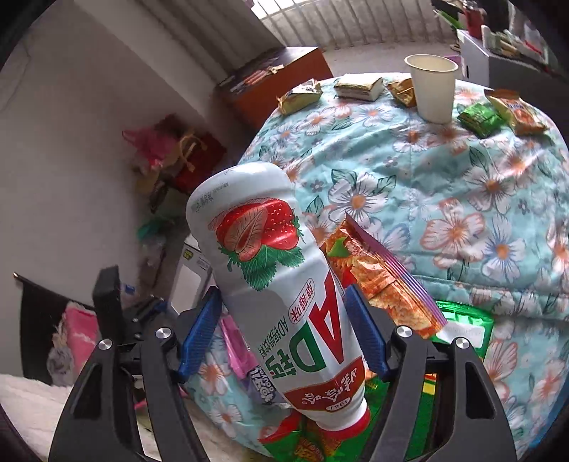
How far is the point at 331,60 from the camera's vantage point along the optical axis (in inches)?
55.06

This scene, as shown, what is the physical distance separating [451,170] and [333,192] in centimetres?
14.8

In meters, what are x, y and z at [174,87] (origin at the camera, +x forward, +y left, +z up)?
(0.871, 0.574, 0.787)

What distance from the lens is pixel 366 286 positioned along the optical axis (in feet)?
0.587

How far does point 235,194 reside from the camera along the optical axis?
0.313 ft

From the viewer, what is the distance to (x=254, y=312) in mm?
96

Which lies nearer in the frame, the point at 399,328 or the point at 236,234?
the point at 399,328

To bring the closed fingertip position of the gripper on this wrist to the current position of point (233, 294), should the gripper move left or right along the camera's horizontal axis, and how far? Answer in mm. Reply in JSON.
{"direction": "left", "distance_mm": 24}

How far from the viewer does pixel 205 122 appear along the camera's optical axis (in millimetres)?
1102

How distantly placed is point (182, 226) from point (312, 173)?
129.4 cm

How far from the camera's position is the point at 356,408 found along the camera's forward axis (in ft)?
0.332

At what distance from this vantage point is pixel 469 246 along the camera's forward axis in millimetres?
151

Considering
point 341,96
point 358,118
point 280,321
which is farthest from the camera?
point 341,96

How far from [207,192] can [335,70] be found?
178.2cm

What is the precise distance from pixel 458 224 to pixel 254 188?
20.1 cm

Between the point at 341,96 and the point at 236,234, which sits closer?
the point at 236,234

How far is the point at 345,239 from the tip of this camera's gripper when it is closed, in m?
0.104

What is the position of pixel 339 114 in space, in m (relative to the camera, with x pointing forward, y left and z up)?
(0.294, -0.088, 0.185)

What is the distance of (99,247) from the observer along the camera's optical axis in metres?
1.129

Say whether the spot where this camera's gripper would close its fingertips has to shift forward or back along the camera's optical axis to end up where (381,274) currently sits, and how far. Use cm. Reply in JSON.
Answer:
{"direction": "forward", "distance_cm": 4.9}

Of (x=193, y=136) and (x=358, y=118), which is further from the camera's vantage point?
(x=193, y=136)

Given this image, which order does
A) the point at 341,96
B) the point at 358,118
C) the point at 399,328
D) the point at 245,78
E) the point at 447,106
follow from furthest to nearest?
1. the point at 245,78
2. the point at 341,96
3. the point at 358,118
4. the point at 447,106
5. the point at 399,328

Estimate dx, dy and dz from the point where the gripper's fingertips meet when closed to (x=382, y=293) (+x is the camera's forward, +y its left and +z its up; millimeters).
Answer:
(40, -85, -13)

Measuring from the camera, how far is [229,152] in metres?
1.288

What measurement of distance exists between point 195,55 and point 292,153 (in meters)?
1.192

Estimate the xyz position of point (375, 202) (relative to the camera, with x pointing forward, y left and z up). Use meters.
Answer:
(0.220, -0.101, 0.035)

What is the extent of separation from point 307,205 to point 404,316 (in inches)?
6.53
